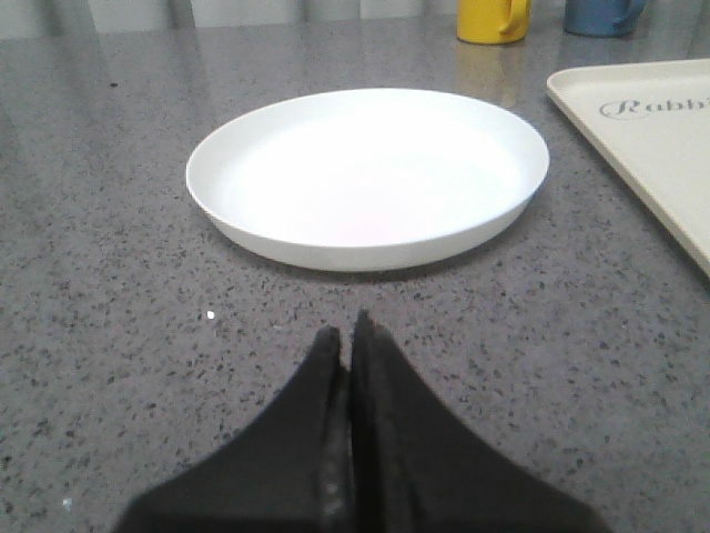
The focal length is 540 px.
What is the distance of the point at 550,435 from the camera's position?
0.520ft

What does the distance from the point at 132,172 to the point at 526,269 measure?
234 millimetres

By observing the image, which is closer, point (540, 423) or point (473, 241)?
point (540, 423)

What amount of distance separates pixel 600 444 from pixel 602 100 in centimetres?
28.6

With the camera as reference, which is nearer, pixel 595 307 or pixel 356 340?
pixel 356 340

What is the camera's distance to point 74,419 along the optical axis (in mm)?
173

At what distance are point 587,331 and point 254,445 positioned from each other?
0.506 feet

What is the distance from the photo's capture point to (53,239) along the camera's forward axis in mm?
267

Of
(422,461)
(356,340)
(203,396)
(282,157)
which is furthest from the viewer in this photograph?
(282,157)

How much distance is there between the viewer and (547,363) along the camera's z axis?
0.595ft

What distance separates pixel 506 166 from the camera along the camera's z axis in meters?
0.297

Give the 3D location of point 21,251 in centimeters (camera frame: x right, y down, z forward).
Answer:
(-15.8, 0.5, 25.9)

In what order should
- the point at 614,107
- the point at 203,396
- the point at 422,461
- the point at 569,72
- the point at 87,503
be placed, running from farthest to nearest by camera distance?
the point at 569,72 > the point at 614,107 > the point at 203,396 > the point at 87,503 > the point at 422,461

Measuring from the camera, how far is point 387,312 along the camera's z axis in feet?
0.682

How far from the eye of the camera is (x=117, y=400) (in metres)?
0.179

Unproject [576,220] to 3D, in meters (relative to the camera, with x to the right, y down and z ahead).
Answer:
(0.103, -0.010, 0.255)

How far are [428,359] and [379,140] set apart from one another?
0.625 ft

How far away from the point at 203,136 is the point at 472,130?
18.0cm

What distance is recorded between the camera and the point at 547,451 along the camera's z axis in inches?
6.08

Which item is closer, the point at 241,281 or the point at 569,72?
the point at 241,281

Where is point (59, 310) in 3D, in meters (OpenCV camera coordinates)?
(-0.119, 0.027, 0.220)

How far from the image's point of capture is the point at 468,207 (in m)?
0.269

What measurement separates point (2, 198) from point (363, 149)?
0.679 feet
